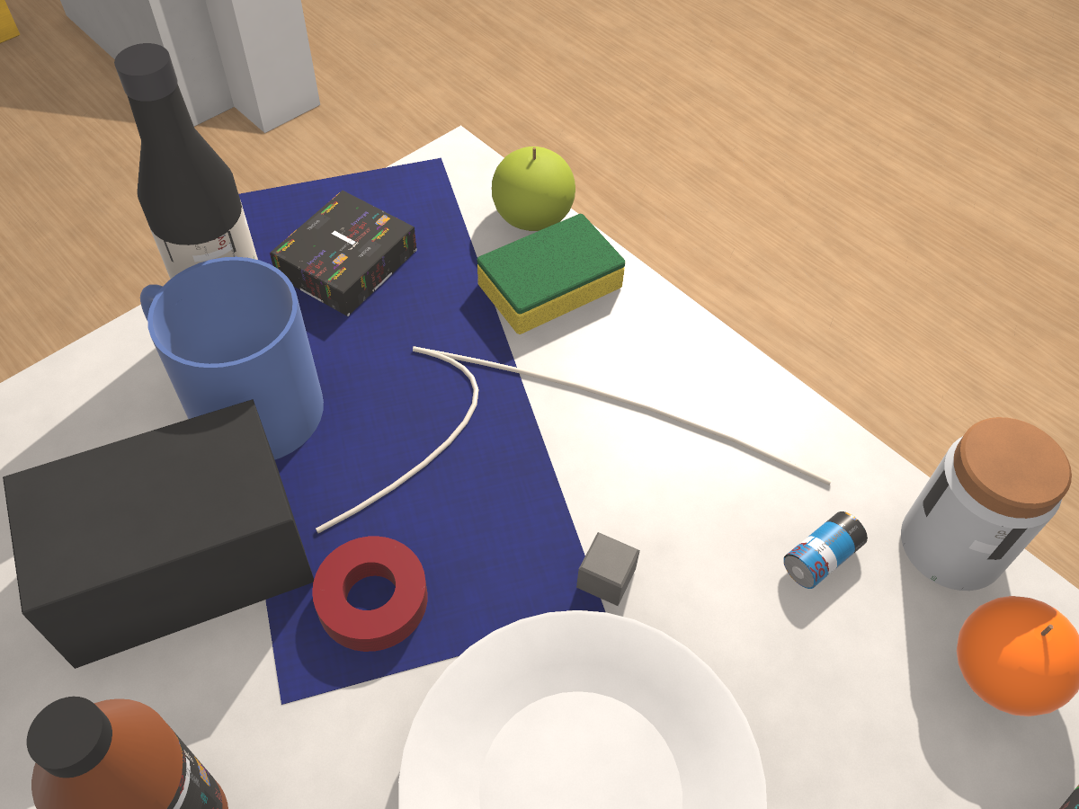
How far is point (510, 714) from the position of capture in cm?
57.7

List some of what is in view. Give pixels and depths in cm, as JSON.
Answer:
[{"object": "bottle", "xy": [114, 760], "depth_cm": 42.8}, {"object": "box", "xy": [344, 252], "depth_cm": 75.7}]

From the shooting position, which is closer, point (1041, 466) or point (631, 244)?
point (1041, 466)

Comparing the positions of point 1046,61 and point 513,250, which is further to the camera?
point 1046,61

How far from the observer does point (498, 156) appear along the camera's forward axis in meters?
0.866

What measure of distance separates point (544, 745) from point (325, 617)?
0.486 feet

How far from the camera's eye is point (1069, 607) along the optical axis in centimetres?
63.0

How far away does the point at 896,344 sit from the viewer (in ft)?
5.199

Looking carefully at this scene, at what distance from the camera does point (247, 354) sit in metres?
0.717

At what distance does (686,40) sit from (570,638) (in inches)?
67.98

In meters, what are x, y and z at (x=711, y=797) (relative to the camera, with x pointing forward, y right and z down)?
(0.547, 0.094, 0.215)

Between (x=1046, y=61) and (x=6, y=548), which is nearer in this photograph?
(x=6, y=548)

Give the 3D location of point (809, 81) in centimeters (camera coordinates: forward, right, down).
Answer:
(197.6, 53.4, -63.9)

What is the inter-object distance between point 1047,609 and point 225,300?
54.2 centimetres

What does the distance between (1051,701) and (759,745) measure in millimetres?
161

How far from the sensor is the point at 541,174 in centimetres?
76.7

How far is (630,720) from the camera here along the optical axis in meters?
0.577

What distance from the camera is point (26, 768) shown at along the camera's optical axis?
558mm
